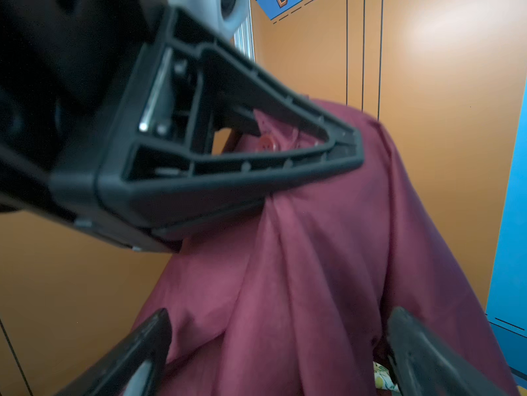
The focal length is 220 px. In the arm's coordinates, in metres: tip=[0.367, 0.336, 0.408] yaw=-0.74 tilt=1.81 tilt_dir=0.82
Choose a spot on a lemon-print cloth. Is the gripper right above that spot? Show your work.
Lemon-print cloth: at (383, 379)
Going straight down, the gripper lands at: (277, 318)
Gap right in the picture ≈ 0.159 m
Gap up in the picture ≈ 0.221 m, after correcting for the viewing angle (in raw pixels, the point is below the landing spot)
Picture right, in the arm's axes = (cos(yaw), sin(yaw)) = (cos(-0.74), sin(-0.74)) = (0.738, -0.674)
Picture up, in the arm's axes = (-sin(yaw), cos(yaw)) = (0.674, 0.738)
Move = gap right × picture right + gap up × picture up = 0.159 × (0.738, -0.674) + 0.221 × (0.674, 0.738) = (0.266, 0.056) m
Goal = tip + move = (0.367, 0.336) + (0.266, 0.056) = (0.633, 0.392) m
Length of the move = √(0.266² + 0.056²) = 0.272 m
Lined up (within 0.02 m)? 0.272 ≥ 0.02, so no
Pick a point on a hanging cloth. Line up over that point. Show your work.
Hanging cloth: at (313, 267)
Going straight down, the gripper lands at: (277, 318)
Gap right in the picture ≈ 0.013 m
Gap up in the picture ≈ -0.016 m, after correcting for the viewing angle (in raw pixels, the point is above the landing spot)
Picture right, in the arm's axes = (cos(yaw), sin(yaw)) = (cos(-0.74), sin(-0.74)) = (0.738, -0.674)
Picture up, in the arm's axes = (-sin(yaw), cos(yaw)) = (0.674, 0.738)
Move = gap right × picture right + gap up × picture up = 0.013 × (0.738, -0.674) + (-0.016) × (0.674, 0.738) = (-0.001, -0.021) m
Goal = tip + move = (0.367, 0.336) + (-0.001, -0.021) = (0.366, 0.315) m
Length of the move = √((-0.001)² + (-0.021)²) = 0.021 m
Lined up before the move (within 0.02 m)? 0.021 ≥ 0.02, so no
